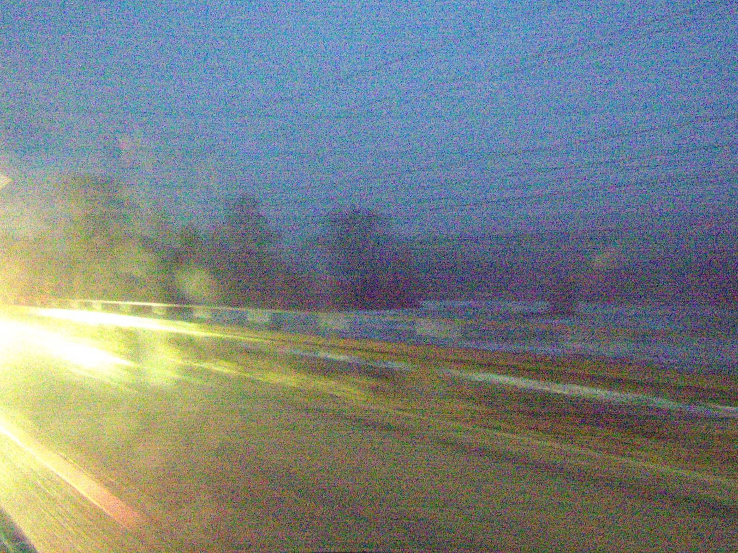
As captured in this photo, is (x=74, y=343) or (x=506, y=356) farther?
(x=506, y=356)

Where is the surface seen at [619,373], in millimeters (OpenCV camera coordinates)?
(9750, 3666, 18411)

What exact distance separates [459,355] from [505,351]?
7.05 ft

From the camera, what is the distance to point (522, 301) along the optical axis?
7.03 m

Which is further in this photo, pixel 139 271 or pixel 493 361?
pixel 139 271

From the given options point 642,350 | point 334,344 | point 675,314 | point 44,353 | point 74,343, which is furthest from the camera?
point 334,344

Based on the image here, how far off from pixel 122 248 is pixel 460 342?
204 feet

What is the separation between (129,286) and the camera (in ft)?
215

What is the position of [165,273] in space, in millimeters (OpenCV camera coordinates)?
(-32415, -526, 72095)

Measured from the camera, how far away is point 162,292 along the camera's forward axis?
6835 centimetres

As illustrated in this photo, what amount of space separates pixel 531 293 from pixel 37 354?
1062cm

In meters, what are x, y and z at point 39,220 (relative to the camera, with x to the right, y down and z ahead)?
(-54.33, -8.90, 73.53)

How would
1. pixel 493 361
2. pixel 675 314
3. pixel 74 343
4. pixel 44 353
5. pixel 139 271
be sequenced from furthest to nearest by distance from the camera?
1. pixel 139 271
2. pixel 493 361
3. pixel 74 343
4. pixel 44 353
5. pixel 675 314

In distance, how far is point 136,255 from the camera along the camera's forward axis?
6792 centimetres

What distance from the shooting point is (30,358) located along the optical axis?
370 inches

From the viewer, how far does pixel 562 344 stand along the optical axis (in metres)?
26.1

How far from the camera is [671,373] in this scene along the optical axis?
17582 mm

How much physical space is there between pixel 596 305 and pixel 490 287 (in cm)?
154

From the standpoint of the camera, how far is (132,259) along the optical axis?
219ft

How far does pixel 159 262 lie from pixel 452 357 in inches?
2414

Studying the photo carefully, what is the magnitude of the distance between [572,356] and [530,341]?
23.6 feet

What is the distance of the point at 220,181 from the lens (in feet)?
8.49

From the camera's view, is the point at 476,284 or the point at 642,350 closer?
the point at 476,284
